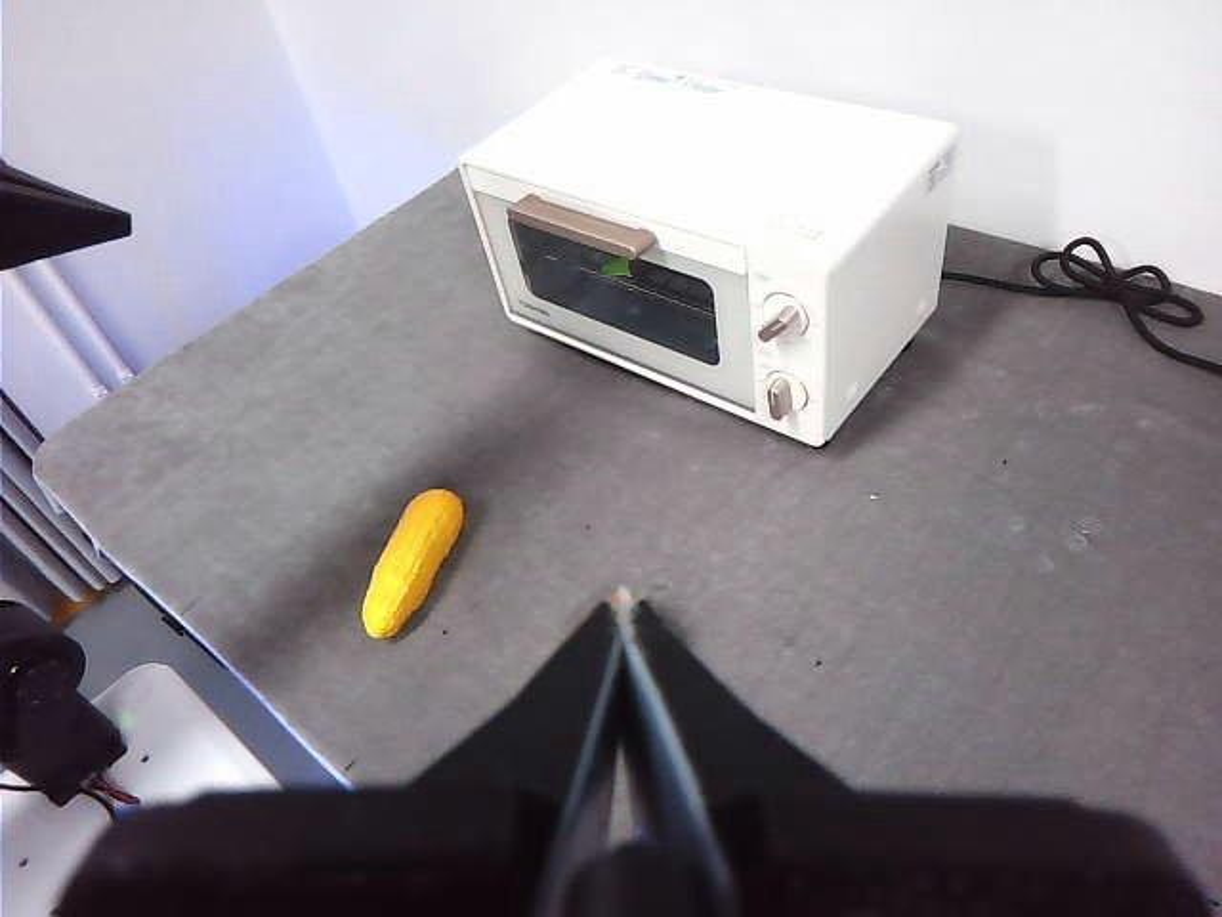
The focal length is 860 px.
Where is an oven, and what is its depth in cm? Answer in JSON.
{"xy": [716, 237], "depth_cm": 61.1}
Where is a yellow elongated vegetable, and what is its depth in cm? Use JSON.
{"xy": [415, 558], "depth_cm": 66.3}
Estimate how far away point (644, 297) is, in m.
0.71
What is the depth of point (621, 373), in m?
0.82
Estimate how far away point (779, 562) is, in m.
0.66
